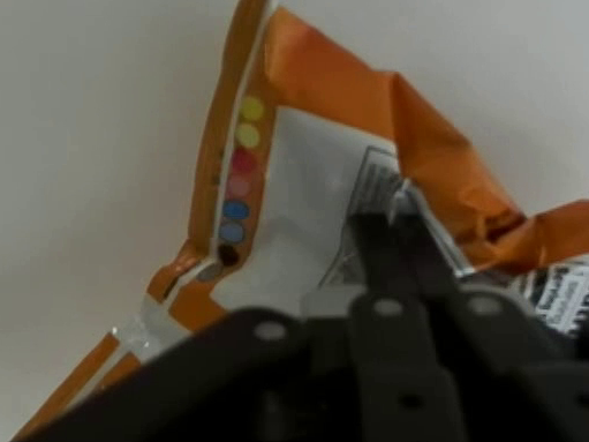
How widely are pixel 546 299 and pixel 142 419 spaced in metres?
0.091

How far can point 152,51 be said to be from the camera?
0.210m

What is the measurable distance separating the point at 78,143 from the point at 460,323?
0.127m

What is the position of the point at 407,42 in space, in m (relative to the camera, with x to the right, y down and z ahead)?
(0.028, -0.045, 0.210)

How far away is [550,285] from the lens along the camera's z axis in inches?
6.41

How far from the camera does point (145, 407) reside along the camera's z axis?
103 mm

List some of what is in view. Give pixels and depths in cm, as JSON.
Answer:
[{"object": "orange bag", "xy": [308, 186], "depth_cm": 17.0}]

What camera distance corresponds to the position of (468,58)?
212mm

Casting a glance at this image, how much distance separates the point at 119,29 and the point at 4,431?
0.403 ft

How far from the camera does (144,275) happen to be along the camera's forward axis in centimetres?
23.0

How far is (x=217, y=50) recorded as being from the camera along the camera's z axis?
0.210 meters

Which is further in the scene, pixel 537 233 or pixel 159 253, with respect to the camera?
pixel 159 253

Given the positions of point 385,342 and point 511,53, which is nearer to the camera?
point 385,342

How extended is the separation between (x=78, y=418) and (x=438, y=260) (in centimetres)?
7.1

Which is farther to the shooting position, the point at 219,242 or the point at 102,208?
the point at 102,208

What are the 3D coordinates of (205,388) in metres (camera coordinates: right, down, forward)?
(-0.011, 0.021, 0.107)

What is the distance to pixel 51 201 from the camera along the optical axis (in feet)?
0.732

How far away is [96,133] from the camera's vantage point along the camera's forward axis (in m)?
0.217
